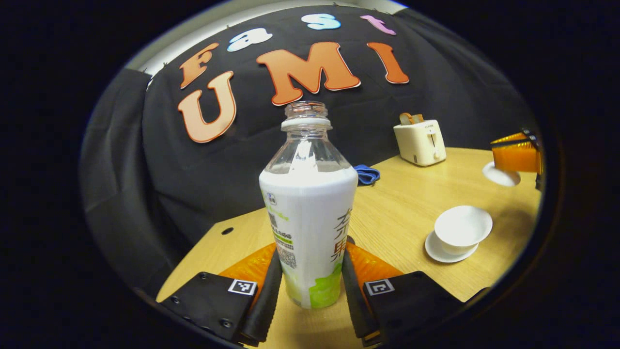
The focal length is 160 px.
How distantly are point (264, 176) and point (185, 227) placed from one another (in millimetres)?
865

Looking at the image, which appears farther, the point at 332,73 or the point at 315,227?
the point at 332,73

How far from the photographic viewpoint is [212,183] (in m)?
0.555

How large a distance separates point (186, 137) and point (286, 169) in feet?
2.156

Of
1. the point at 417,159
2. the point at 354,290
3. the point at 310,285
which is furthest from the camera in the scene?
the point at 417,159

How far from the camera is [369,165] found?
0.615 m

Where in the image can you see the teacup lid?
[501, 175]

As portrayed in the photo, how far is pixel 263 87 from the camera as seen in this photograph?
1.512 ft

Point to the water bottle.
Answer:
(309,203)

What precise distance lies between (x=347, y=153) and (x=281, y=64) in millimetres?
483

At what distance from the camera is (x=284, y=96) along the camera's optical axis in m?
0.484

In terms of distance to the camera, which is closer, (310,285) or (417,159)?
(310,285)

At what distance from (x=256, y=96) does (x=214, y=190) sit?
1.514ft

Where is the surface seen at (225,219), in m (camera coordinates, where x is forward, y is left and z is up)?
(0.624, 0.397, -0.222)

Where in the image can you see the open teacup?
(462,229)

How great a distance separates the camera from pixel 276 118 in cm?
51.8

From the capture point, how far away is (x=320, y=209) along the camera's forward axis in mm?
76

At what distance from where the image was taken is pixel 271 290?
0.224ft

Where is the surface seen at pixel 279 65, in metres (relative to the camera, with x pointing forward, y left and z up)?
(0.428, 0.118, 0.484)

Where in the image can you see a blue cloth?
[366, 174]

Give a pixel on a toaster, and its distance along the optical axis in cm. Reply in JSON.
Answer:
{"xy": [420, 142], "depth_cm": 40.8}

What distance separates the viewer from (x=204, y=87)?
0.414m

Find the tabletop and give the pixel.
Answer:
(411, 203)
